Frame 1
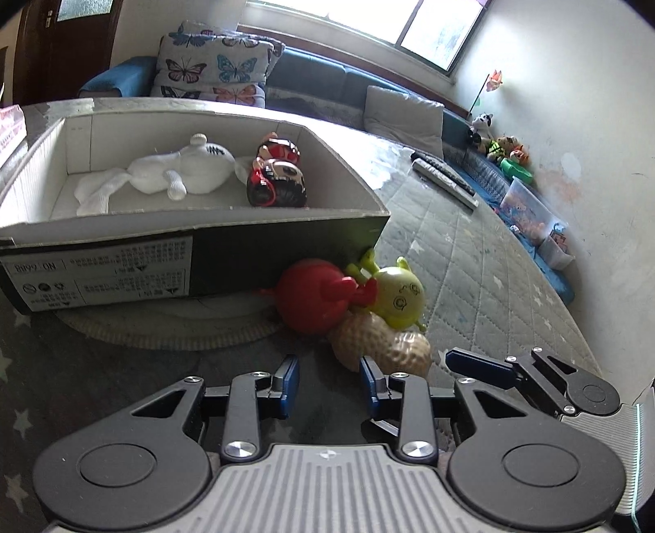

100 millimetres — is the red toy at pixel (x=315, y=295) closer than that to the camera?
No
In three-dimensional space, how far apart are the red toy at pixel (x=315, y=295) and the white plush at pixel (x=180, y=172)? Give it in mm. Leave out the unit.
168
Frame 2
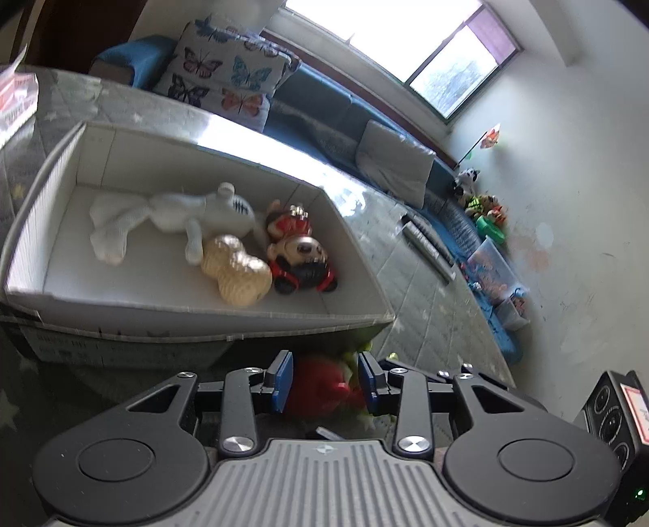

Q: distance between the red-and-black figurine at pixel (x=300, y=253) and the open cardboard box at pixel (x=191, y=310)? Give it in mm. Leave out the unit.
141
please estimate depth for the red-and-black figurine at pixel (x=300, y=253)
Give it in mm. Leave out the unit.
268
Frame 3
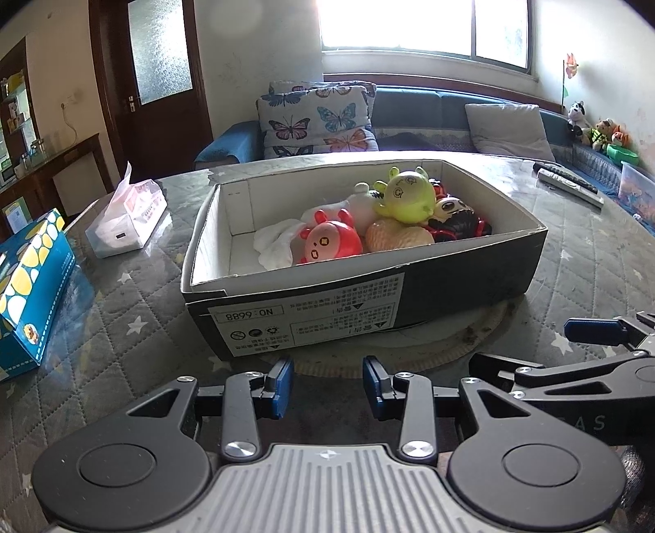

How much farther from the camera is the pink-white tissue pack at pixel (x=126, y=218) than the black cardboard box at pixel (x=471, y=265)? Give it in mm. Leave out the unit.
124
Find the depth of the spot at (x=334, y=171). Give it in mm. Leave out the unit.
325
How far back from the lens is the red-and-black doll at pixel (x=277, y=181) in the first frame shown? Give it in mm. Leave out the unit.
240
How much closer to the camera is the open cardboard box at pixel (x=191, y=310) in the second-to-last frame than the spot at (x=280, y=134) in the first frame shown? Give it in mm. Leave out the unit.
174
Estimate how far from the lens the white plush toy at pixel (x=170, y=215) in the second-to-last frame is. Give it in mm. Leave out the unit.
218
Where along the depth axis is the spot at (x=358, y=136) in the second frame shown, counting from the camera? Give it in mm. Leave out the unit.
1854
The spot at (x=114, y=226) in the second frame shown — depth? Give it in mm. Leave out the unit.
186
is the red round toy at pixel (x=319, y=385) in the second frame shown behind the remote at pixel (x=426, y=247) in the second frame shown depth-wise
No
